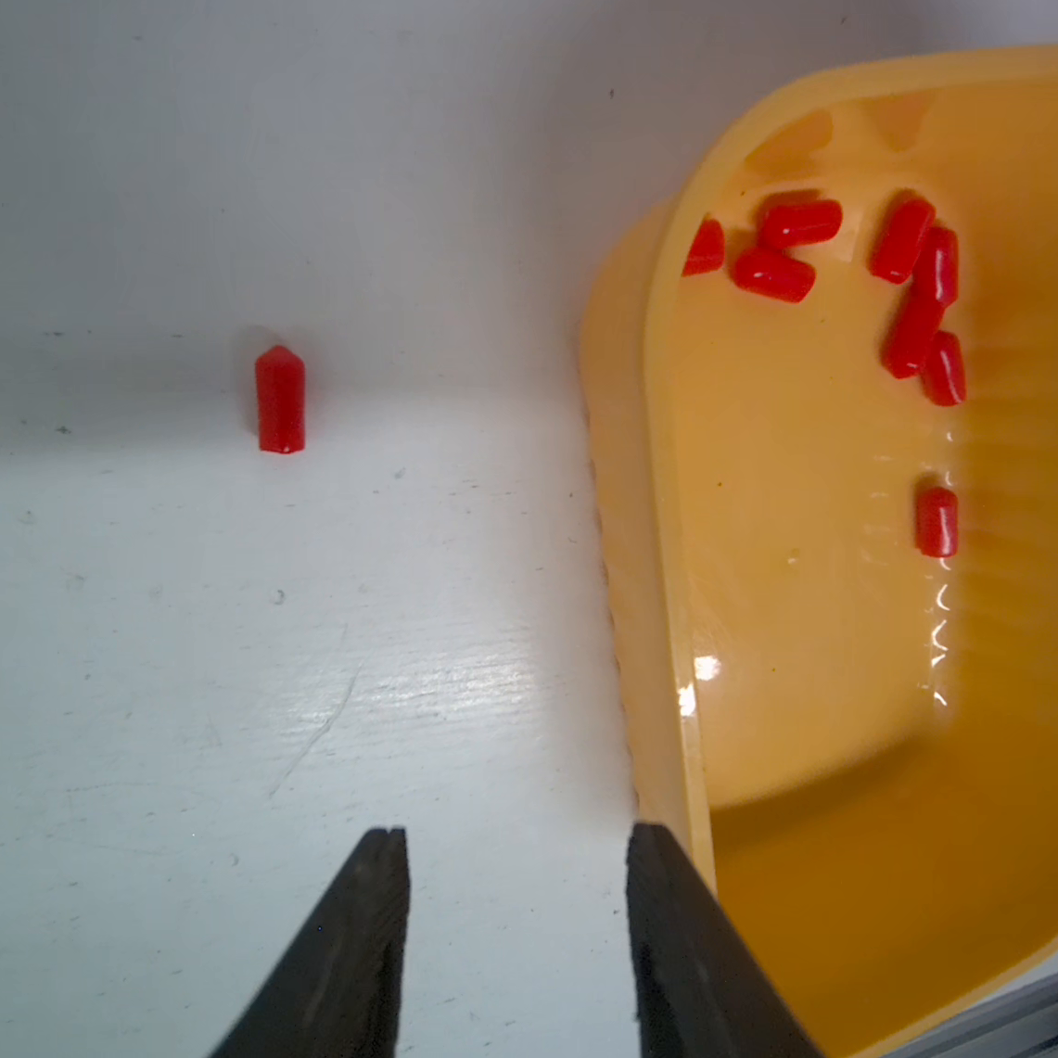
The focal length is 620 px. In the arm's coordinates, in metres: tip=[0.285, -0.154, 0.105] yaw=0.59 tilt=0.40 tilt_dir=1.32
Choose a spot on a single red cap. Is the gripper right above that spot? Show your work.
Single red cap: at (279, 401)
Spot straight below the gripper: (425, 620)
Error right in the picture ≈ -0.035 m
Error up in the picture ≈ 0.062 m
Picture right, in the arm's axes = (cos(yaw), sin(yaw)) = (cos(0.59), sin(0.59)) = (0.831, 0.556)
Picture up, in the arm's axes = (-sin(yaw), cos(yaw)) = (-0.556, 0.831)
Move = error right · picture right + error up · picture up = -0.035 · (0.831, 0.556) + 0.062 · (-0.556, 0.831) = (-0.064, 0.032) m
New position = tip + move = (0.285, -0.154) + (-0.064, 0.032) = (0.221, -0.122) m
Distance to move = √((-0.064)² + 0.032²) = 0.072 m
Lined up (within 0.02 m)? 0.072 ≥ 0.02, so no
